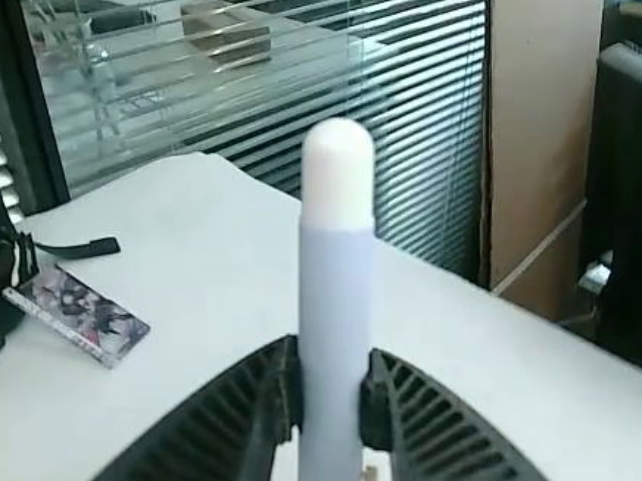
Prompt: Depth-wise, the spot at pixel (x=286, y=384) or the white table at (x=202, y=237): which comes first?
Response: The spot at pixel (x=286, y=384).

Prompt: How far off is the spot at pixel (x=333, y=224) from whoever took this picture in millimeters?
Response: 122 millimeters.

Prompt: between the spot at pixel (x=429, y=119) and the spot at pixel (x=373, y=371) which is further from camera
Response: The spot at pixel (x=429, y=119).

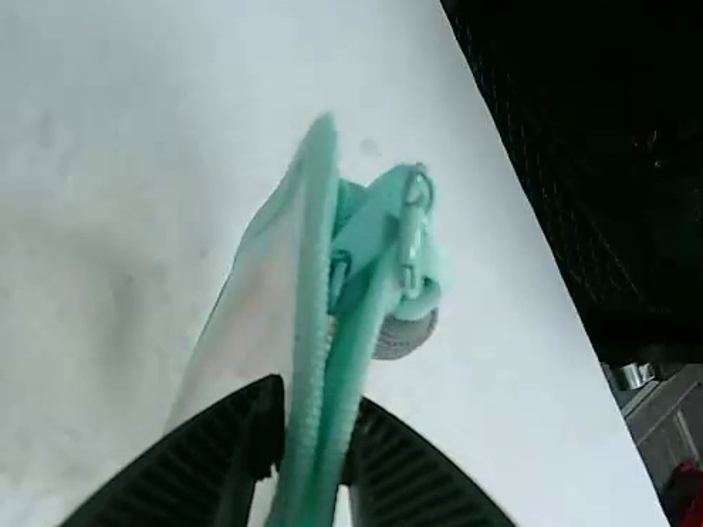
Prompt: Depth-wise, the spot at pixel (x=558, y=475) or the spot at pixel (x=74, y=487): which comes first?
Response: The spot at pixel (x=74, y=487).

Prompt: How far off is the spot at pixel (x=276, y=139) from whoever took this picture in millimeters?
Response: 407 millimeters.

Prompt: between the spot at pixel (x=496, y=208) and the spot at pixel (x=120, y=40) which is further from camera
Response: The spot at pixel (x=496, y=208).

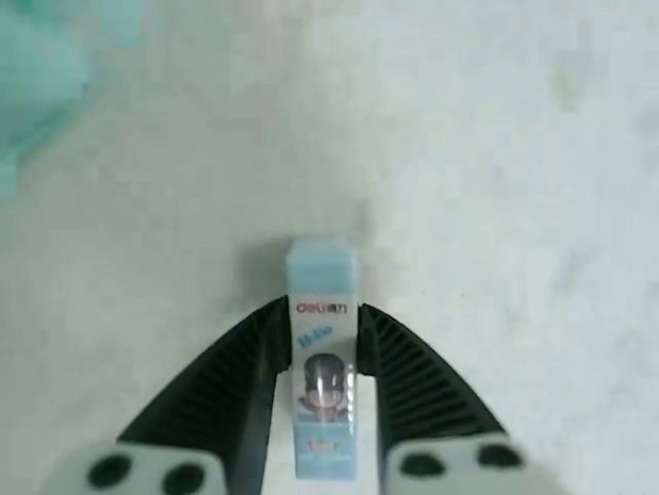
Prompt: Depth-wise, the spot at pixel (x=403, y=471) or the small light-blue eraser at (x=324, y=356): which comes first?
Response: The spot at pixel (x=403, y=471).

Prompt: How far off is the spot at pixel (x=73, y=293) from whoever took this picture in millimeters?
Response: 147 millimeters.

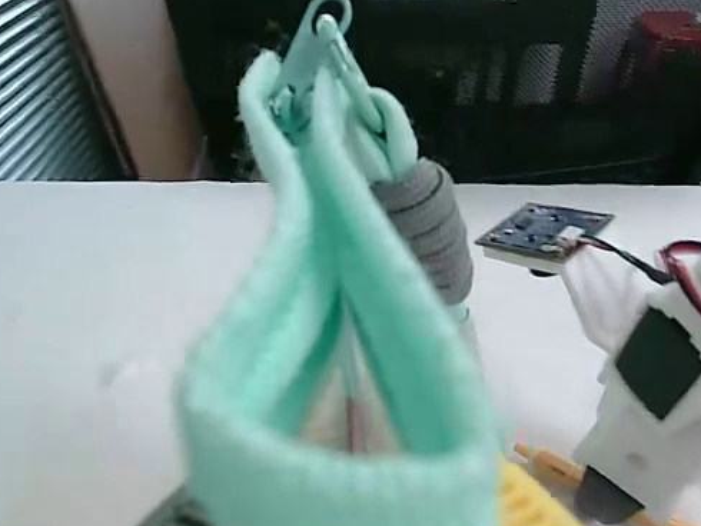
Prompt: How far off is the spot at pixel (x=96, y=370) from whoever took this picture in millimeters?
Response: 430 millimeters.

